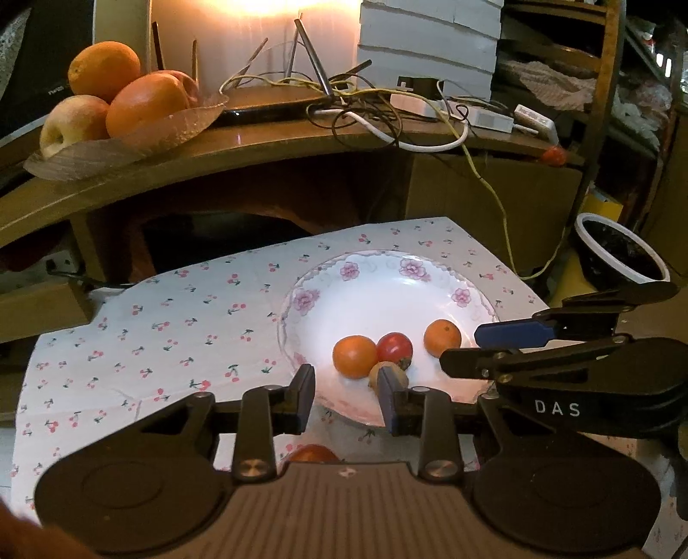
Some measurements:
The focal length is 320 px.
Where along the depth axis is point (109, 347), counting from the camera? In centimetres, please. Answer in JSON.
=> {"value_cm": 24.9}
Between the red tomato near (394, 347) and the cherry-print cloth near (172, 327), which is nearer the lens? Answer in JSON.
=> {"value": "red tomato"}
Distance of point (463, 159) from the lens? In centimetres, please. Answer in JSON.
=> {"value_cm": 39.7}
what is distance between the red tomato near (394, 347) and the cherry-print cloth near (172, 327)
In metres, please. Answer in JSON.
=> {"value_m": 0.208}
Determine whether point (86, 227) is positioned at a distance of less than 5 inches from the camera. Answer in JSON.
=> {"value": false}
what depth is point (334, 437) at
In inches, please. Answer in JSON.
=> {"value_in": 8.4}
